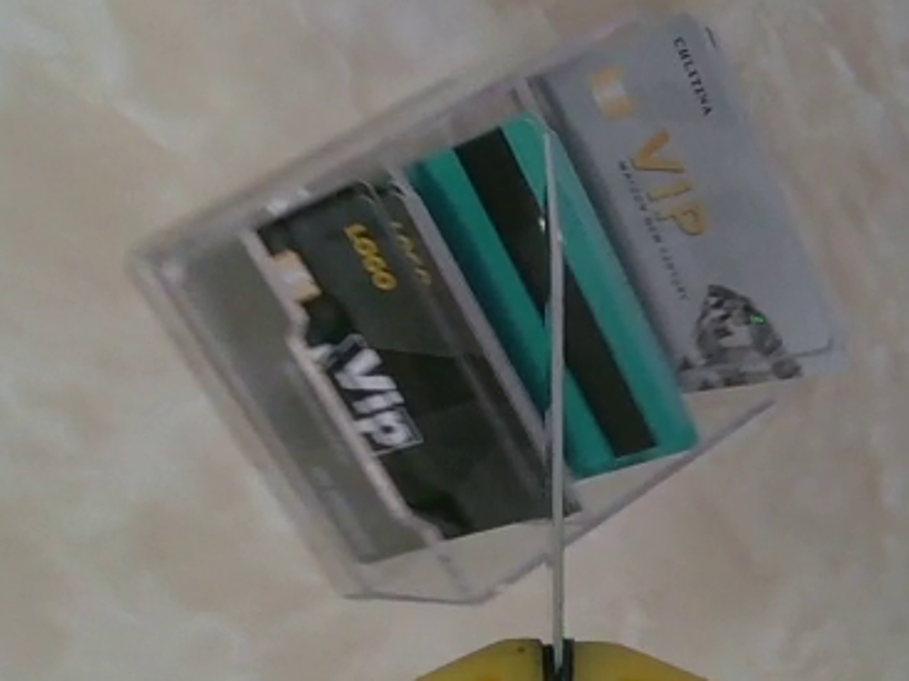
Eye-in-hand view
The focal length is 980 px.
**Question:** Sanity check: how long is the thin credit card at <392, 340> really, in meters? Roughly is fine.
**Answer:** about 0.09 m

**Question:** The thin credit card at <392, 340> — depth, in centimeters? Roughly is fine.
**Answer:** about 22 cm

